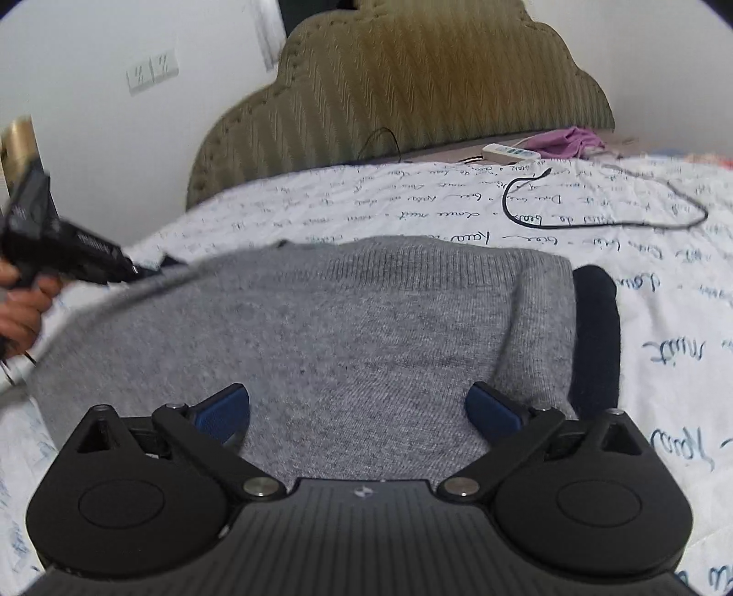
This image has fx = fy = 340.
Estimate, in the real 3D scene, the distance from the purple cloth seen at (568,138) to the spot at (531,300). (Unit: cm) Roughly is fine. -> Estimated: 83 cm.
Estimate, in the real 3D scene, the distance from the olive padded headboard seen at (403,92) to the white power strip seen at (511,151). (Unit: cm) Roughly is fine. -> Estimated: 48 cm.
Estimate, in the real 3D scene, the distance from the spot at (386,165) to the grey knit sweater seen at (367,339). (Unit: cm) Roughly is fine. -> Estimated: 54 cm.
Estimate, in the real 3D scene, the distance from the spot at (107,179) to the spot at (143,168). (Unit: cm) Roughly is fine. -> Estimated: 14 cm.
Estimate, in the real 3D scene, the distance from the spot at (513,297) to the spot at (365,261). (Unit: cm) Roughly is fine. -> Estimated: 11 cm.
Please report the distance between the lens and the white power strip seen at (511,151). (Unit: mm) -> Estimated at 750 mm.
